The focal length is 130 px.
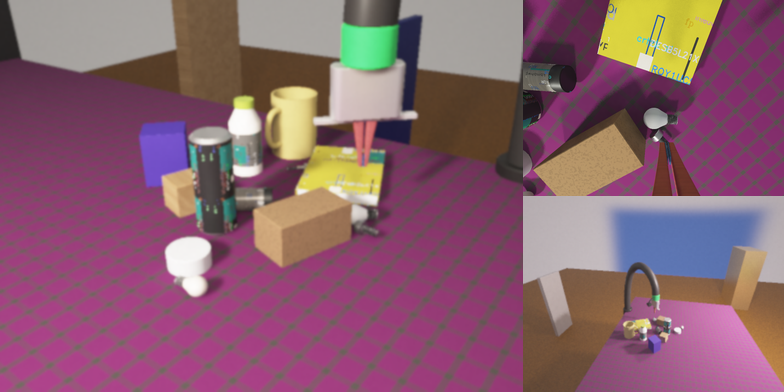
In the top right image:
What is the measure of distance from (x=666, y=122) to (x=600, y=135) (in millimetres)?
79

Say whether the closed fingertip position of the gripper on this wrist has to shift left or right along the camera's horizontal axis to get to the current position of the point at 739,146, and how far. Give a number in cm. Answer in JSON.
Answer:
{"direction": "right", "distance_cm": 12.2}

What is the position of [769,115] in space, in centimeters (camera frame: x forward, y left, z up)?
(18.9, -17.0, -2.6)

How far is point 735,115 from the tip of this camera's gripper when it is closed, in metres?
0.138

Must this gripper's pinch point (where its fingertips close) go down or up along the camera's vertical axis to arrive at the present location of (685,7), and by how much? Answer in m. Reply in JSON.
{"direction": "up", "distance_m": 0.138}

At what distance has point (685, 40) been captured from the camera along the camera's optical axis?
0.151m

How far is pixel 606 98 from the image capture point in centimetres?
18.0

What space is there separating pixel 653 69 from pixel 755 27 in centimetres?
14.1

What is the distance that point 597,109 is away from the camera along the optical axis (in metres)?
0.183

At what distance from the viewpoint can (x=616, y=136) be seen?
13.4cm

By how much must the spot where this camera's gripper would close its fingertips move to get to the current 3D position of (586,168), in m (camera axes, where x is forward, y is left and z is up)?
(0.036, 0.084, -0.038)

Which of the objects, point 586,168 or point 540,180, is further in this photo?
point 540,180

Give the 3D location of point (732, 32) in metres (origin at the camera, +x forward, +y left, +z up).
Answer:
(0.165, -0.100, 0.084)

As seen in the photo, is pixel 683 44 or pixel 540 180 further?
pixel 540 180

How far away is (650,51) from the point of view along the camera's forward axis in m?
0.152

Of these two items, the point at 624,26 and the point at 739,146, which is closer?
the point at 624,26

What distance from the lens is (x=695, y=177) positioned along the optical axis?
0.209 metres

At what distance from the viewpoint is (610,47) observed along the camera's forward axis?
0.151 meters

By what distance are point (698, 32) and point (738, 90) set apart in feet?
0.321

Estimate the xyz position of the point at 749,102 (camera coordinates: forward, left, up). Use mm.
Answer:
(184, -136, -6)

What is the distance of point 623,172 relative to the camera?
143 mm

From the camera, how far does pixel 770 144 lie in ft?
0.652

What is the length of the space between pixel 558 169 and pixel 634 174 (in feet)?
0.349

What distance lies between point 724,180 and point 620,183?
169mm

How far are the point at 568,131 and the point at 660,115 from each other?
138 millimetres
